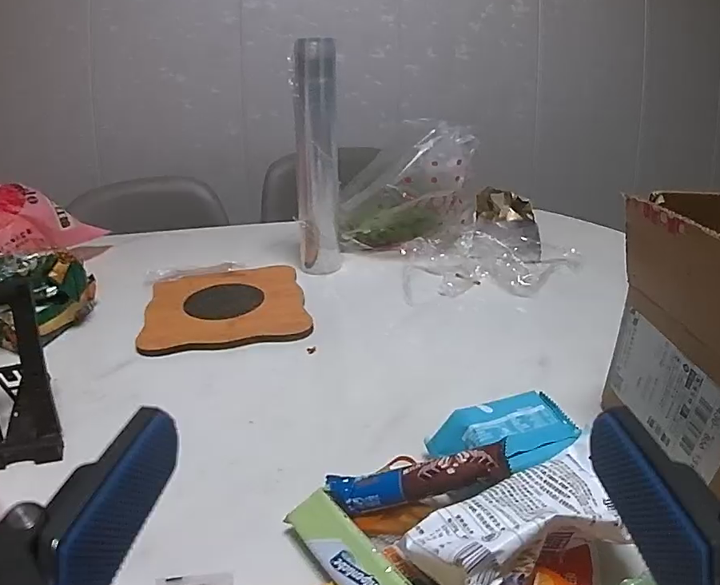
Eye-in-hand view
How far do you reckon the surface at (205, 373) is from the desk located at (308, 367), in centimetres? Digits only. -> 9.5
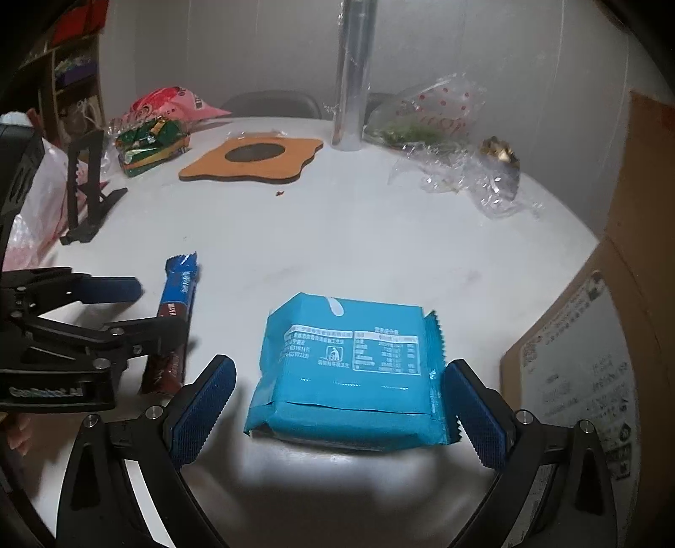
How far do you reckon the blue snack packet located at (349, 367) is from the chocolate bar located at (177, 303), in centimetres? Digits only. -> 12.1
